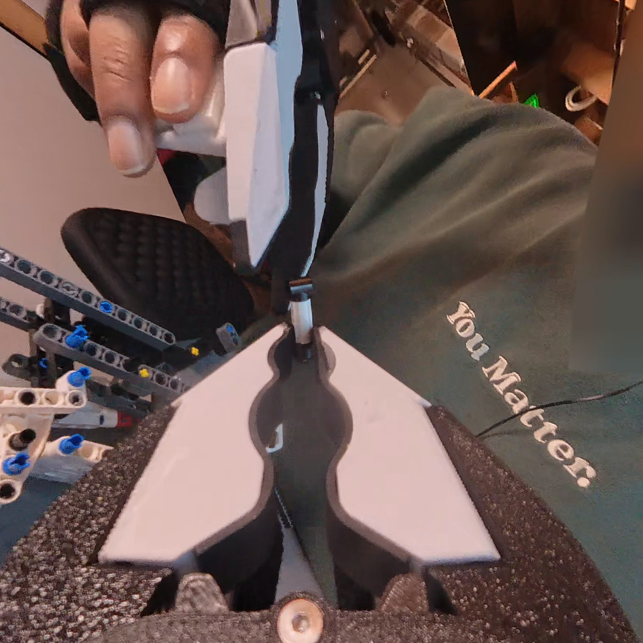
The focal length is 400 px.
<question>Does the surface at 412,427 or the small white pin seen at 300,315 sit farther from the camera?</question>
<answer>small white pin seen at 300,315</answer>
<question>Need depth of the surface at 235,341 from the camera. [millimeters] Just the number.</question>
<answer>225</answer>
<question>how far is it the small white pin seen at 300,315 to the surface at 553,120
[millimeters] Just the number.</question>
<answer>337</answer>
